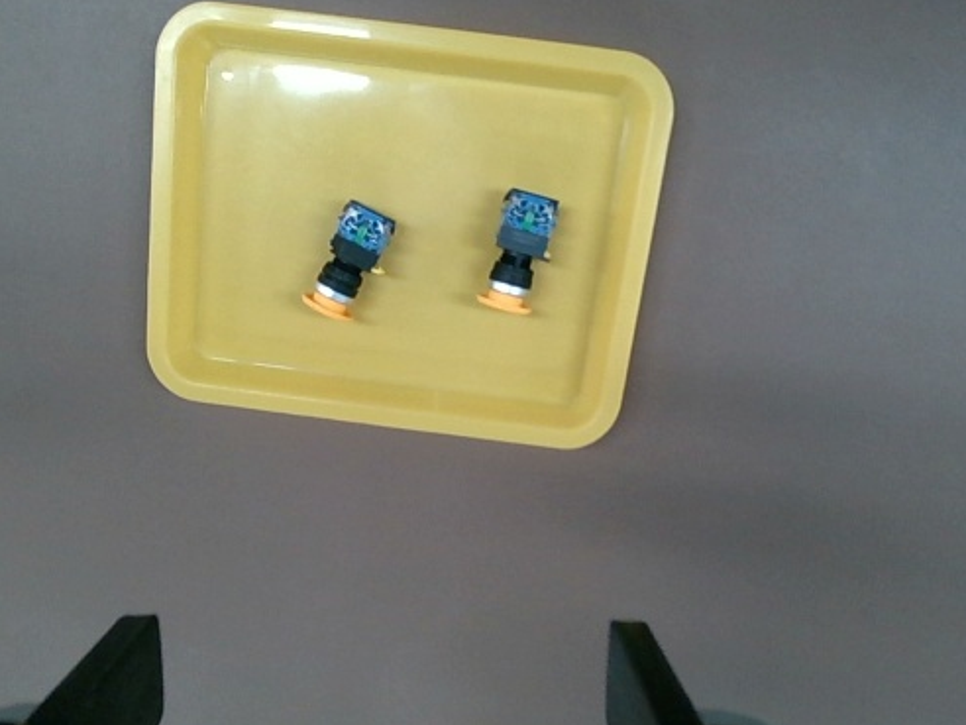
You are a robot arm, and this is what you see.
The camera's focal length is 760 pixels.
To center the gripper's aim on the yellow tray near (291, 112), which vertical direction in the camera picture? Reply in plain English.
Answer: In my own camera frame, to point at the yellow tray I have to go up.
Align with the yellow tray: left or right? Reply in plain English.
Answer: Relative to the gripper, the yellow tray is on the left.
How far in front of the end effector tip, along its axis, is the yellow tray? Reply in plain English.
Answer: Only counting the approach direction, the yellow tray is forward of the fingertip plane by 38.1 cm.
